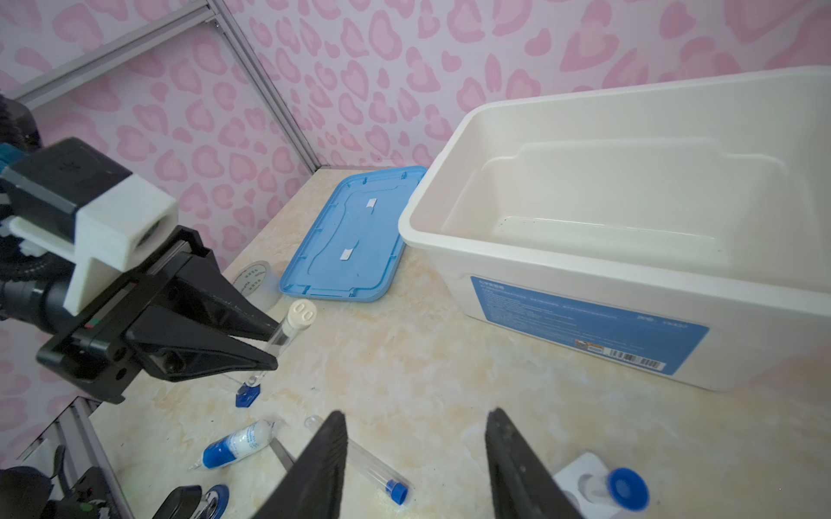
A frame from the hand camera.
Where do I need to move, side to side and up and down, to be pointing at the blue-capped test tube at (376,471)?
left 4 centimetres; down 26 centimetres
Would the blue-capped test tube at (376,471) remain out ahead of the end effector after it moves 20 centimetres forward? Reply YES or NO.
NO
